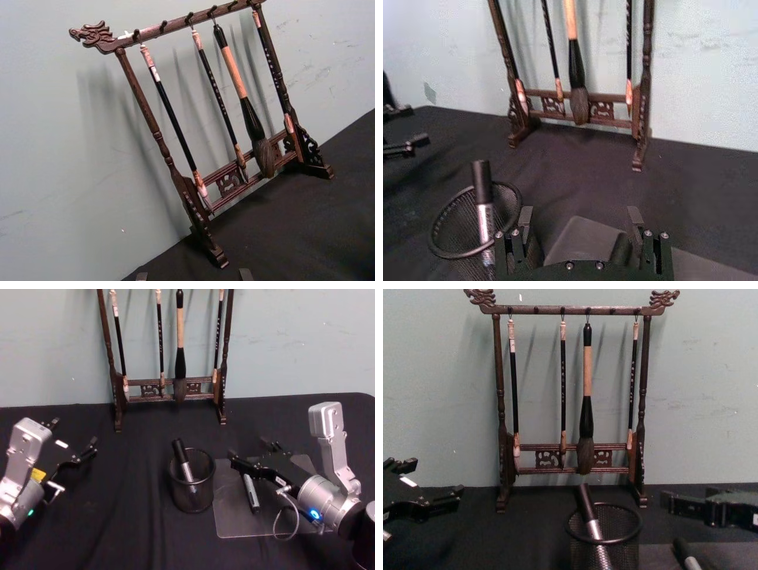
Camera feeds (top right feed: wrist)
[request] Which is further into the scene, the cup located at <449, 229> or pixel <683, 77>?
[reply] pixel <683, 77>
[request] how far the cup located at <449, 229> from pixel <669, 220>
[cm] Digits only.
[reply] 25.0
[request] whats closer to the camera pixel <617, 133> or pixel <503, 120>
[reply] pixel <617, 133>
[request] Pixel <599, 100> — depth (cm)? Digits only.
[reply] 37.8
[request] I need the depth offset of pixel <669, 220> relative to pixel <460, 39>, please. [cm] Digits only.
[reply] -25.6
